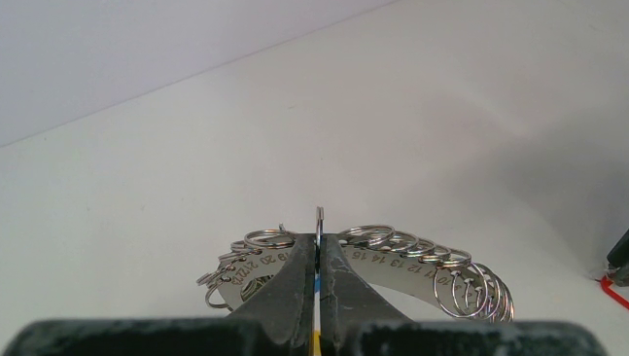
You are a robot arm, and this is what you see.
Could you estimate how far point (564, 243) is from the camera? A rough figure will do.
=> approximately 0.34 m
Say the depth of point (10, 113). A rough figure will do.
=> approximately 0.60 m
Please tell me the depth of point (553, 77) as seen from the camera. A rough figure will do.
=> approximately 0.49 m
Between point (292, 91) and point (458, 241), which is nearer the lens?
=> point (458, 241)
camera to point (122, 3) distance pls
A rough figure will do.
=> approximately 0.57 m
